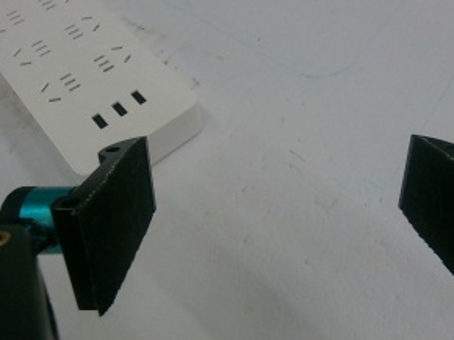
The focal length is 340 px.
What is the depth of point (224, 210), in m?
0.211
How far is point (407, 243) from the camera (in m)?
0.202
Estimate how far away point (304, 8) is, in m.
0.304
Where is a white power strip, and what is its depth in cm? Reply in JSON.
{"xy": [104, 96], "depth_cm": 21.5}
